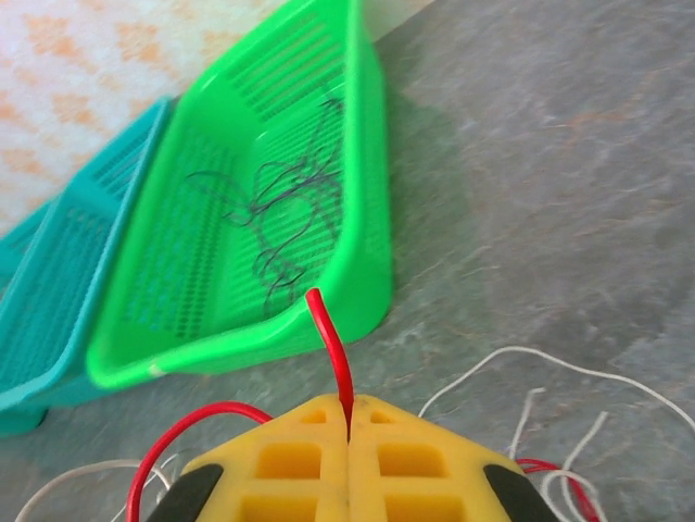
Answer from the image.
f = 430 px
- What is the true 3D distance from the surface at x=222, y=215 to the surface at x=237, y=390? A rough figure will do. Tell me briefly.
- About 0.20 m apart.
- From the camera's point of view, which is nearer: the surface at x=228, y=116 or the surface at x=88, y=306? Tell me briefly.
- The surface at x=88, y=306 is nearer the lens.
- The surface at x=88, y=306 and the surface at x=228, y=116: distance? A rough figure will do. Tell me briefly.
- I'd say 0.28 m.
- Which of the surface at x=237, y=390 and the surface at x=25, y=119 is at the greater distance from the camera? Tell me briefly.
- The surface at x=25, y=119, by depth.
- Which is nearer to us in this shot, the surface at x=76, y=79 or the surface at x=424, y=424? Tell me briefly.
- The surface at x=424, y=424 is the nearer one.
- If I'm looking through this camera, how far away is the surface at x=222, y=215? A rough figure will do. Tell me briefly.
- Depth: 0.46 m.
